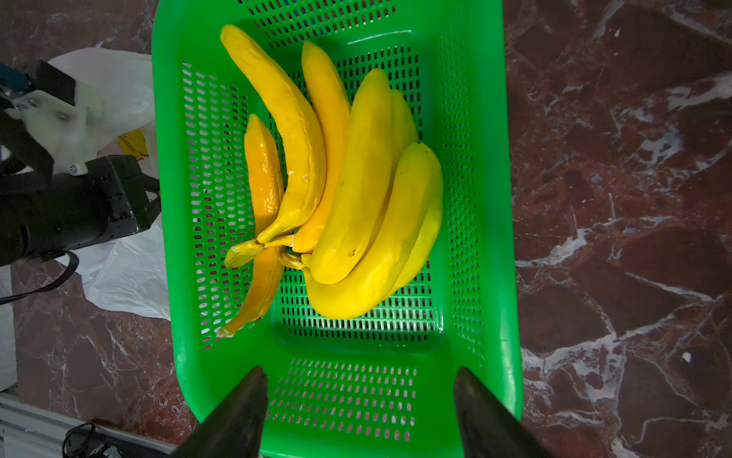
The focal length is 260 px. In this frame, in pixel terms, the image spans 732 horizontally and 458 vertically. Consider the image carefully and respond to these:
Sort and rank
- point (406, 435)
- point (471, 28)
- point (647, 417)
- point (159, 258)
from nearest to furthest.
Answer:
point (471, 28) → point (406, 435) → point (647, 417) → point (159, 258)

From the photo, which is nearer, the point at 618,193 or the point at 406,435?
the point at 406,435

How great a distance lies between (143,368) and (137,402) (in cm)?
5.1

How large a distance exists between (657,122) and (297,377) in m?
0.374

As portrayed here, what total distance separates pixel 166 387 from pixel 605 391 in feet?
1.653

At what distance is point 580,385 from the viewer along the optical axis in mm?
225

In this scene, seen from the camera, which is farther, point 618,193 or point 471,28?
point 618,193

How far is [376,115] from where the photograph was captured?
0.172 metres

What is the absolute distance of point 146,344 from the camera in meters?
0.365

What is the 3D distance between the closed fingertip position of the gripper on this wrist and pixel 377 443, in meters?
0.128

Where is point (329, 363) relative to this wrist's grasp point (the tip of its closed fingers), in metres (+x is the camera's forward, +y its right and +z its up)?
(0.172, -0.030, -0.079)

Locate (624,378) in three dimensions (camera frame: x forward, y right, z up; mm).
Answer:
(217, 226, -116)

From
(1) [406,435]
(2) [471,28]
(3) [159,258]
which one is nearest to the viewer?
(2) [471,28]

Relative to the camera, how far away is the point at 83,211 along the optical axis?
0.213m

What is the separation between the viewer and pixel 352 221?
16.9cm

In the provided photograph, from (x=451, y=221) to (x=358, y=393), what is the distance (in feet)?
0.539

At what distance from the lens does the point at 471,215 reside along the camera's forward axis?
17.2 centimetres

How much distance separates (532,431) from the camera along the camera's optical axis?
0.236 metres

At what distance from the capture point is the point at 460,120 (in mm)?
184

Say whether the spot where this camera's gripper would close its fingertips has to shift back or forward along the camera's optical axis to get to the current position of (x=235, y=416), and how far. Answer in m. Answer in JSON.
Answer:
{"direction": "back", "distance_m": 0.023}

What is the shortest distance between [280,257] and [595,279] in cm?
28.7

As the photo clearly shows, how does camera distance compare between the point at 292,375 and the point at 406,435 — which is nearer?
the point at 406,435

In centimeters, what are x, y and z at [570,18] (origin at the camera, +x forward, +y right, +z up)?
(21.8, 18.2, 16.9)

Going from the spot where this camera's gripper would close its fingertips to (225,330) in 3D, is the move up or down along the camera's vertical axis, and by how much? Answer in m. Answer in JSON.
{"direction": "down", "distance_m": 0.026}

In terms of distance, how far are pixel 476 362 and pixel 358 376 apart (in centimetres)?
11.6

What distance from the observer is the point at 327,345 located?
283 mm

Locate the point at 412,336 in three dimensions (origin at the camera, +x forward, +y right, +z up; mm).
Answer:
(262, 56, -100)
